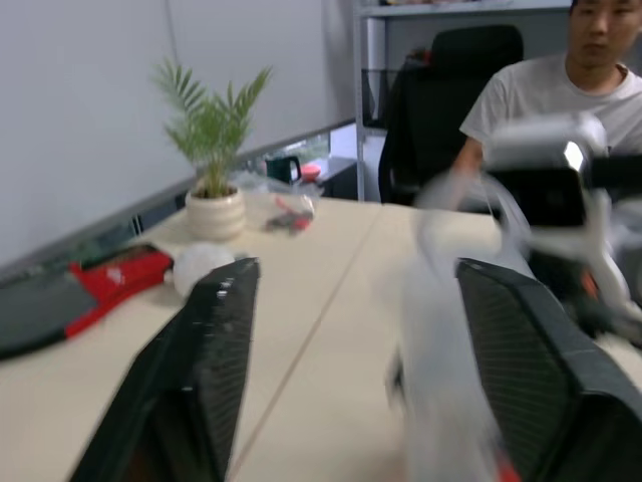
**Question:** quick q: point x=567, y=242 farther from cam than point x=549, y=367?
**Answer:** Yes

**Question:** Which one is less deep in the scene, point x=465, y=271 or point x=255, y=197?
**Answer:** point x=465, y=271

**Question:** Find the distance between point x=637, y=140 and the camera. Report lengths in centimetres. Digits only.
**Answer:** 104.4

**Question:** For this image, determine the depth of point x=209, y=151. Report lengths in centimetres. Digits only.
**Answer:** 61.2

